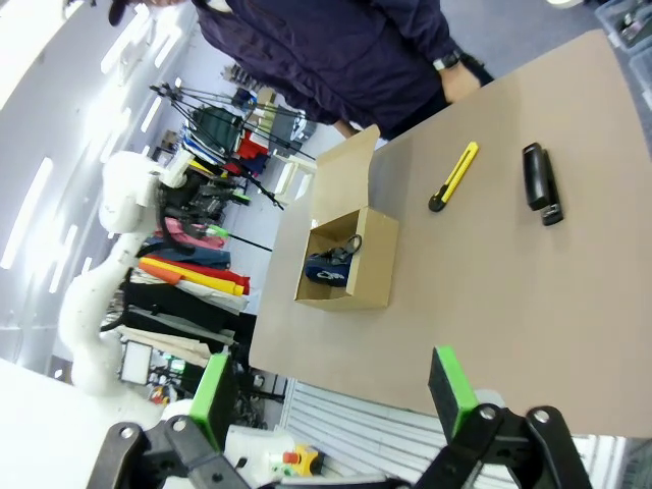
depth from camera for pixel (299, 395)
In meters, please.
Answer: Close to 1.135 m.
Checking: how far is pixel (367, 48) from pixel (187, 69)? In meters, please.
Answer: Around 5.951 m.
Which is closest to the camera between pixel (187, 68) and pixel (367, 48)?
Answer: Pixel (367, 48) is closer to the camera.
